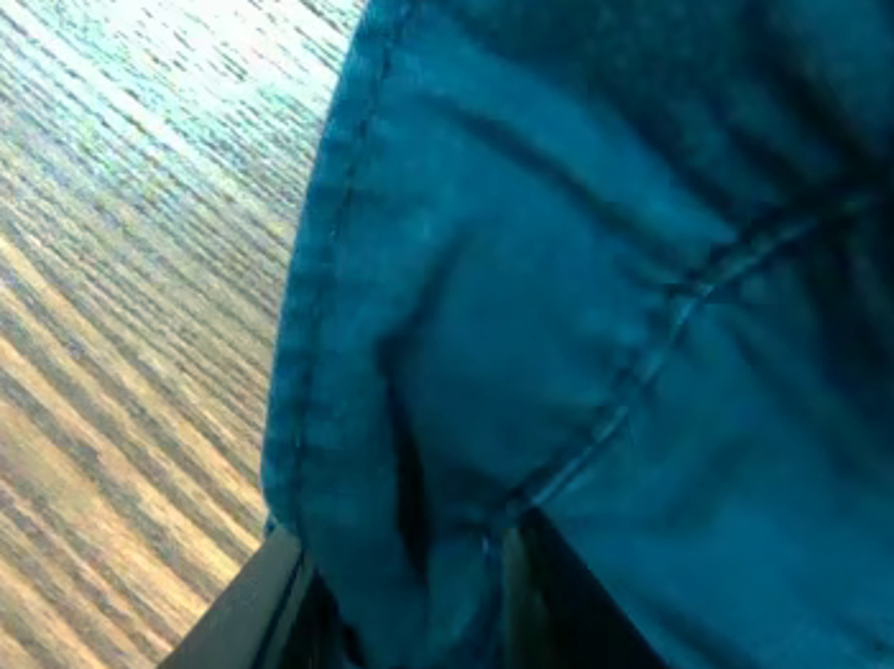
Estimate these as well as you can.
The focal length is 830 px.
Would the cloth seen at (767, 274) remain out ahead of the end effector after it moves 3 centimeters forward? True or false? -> true
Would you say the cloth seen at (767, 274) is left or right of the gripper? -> right
